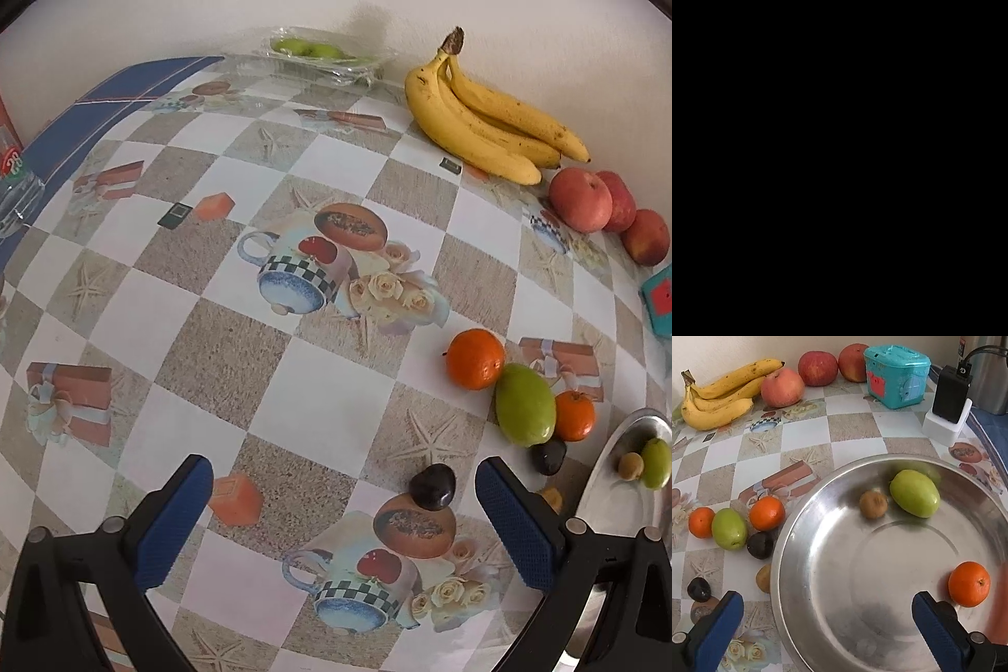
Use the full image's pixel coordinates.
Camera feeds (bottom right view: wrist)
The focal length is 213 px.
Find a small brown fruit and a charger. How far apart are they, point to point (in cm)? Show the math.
Small brown fruit: pixel (764, 578), depth ≈ 17.9 cm
Charger: pixel (952, 396), depth ≈ 17.3 cm
Difference in the image plane ≈ 27.9 cm
Depth difference = 17.9 - 17.3 = 0.6 cm
Total distance = √(difference in the image plane² + depth difference²) = √(27.9² + 0.6²) = 27.9 cm
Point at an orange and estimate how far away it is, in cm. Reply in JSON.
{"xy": [969, 584], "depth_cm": 13.8}
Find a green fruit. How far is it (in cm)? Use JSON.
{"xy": [914, 491], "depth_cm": 17.3}
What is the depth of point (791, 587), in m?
0.170
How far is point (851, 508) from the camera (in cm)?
20.7
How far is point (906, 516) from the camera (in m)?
0.200
